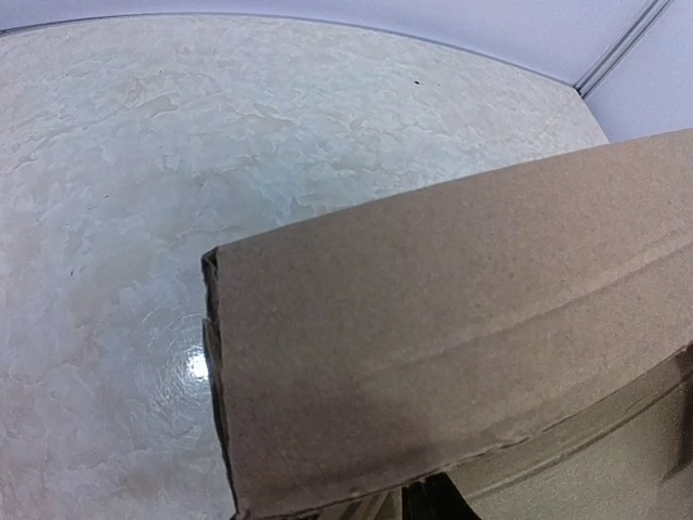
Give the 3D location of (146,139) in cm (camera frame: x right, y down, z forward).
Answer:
(-18.9, -11.4, 31.4)

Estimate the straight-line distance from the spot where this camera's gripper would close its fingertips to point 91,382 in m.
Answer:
0.222

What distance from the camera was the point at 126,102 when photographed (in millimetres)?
325

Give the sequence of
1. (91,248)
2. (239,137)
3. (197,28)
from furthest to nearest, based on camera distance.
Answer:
(197,28) > (239,137) > (91,248)

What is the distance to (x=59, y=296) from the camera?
0.765 ft

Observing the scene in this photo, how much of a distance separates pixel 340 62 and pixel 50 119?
350 mm

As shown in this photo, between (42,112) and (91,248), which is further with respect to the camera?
(42,112)

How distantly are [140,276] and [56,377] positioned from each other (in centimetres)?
10.2

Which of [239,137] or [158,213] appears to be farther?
[239,137]

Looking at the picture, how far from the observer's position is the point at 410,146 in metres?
0.407

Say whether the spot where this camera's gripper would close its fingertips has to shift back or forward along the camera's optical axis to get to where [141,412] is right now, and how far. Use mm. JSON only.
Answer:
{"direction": "forward", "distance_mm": 128}

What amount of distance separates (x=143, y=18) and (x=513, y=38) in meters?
0.619

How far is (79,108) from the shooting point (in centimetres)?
30.6

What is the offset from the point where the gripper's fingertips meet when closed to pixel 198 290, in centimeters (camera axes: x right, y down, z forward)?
(-11.3, -2.8, 17.8)

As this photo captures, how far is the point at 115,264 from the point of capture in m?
0.259

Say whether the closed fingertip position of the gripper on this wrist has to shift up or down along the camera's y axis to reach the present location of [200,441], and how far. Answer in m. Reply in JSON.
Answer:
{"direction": "down", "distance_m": 0.072}

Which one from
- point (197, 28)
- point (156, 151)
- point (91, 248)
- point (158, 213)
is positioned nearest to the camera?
point (91, 248)

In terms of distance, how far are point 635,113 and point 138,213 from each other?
0.887 m

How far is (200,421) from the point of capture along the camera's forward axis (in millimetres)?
232

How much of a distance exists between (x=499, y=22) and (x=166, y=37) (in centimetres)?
53.8

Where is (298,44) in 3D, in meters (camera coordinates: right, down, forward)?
(-0.064, -0.278, 0.437)

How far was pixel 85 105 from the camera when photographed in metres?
0.309

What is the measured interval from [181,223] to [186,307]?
71 millimetres

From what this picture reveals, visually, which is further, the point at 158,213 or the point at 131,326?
the point at 158,213

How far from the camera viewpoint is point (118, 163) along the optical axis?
0.295 metres

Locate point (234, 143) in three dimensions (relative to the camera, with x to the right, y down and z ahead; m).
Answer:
(-0.107, -0.111, 0.340)

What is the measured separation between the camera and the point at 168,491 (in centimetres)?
20.4
